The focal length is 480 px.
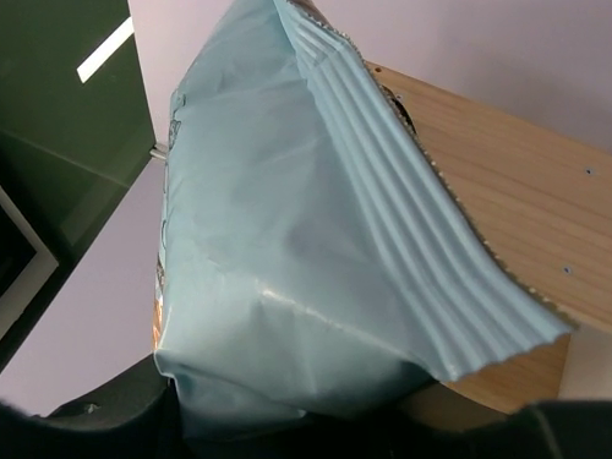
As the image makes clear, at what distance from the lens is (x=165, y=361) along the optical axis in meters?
0.089

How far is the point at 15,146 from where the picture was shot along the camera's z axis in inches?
79.33

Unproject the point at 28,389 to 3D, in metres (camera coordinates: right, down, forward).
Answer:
(-0.526, 0.304, 0.861)

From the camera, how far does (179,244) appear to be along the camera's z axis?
9.5 centimetres

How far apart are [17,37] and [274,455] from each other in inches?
73.89

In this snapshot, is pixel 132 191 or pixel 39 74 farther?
pixel 39 74

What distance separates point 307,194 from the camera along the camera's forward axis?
0.091 m

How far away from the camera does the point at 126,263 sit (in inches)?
39.46

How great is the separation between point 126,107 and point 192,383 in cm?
171.8

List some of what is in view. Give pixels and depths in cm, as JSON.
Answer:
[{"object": "shelf", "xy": [545, 241], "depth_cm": 47.2}]

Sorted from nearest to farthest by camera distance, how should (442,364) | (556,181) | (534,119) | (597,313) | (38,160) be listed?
(442,364)
(597,313)
(556,181)
(534,119)
(38,160)

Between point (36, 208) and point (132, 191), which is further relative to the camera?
point (36, 208)

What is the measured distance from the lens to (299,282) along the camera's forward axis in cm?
8.1

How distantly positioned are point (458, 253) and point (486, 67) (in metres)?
0.637

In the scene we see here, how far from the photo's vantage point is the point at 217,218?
0.309 ft

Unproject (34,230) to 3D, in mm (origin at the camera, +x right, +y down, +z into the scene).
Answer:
(-1427, 5, 2439)

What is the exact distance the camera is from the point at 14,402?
84.7 centimetres
